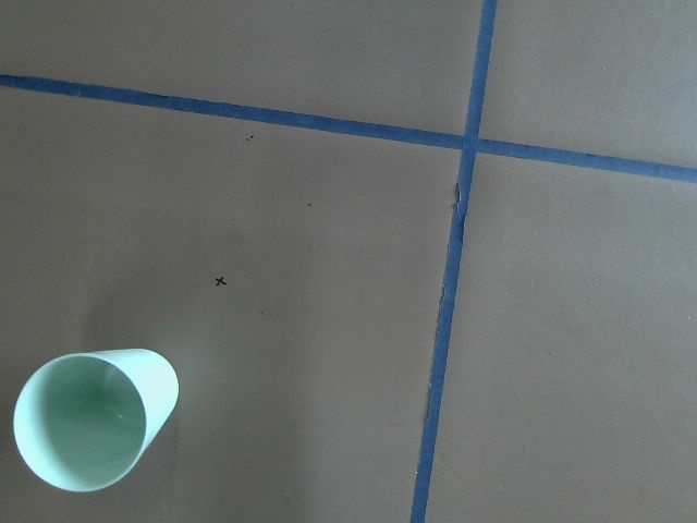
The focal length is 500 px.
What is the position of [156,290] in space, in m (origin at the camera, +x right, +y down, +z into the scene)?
(-0.140, 0.022, 0.363)

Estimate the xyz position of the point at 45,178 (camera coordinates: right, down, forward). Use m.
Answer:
(-0.220, -0.059, 0.363)

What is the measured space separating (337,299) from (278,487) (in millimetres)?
142

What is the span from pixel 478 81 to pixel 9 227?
0.356m

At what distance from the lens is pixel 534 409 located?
366 millimetres

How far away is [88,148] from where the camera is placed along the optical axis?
36.4 centimetres

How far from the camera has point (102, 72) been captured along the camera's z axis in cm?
36.5

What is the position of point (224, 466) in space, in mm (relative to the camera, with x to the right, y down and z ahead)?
(-90, 149, 363)

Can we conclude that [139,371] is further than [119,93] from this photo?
No

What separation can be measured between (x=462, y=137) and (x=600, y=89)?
0.354ft

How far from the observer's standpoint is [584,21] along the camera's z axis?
36.9 centimetres

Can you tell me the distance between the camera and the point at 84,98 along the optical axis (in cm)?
36.4

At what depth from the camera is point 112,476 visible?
27.9 centimetres

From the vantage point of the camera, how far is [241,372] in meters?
0.364

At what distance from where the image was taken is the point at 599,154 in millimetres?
368

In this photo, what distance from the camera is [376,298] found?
1.199 ft

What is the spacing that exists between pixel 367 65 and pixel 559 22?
0.474 feet

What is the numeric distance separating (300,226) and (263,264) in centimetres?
3.8

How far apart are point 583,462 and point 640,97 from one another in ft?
0.887

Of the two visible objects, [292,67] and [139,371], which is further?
[292,67]
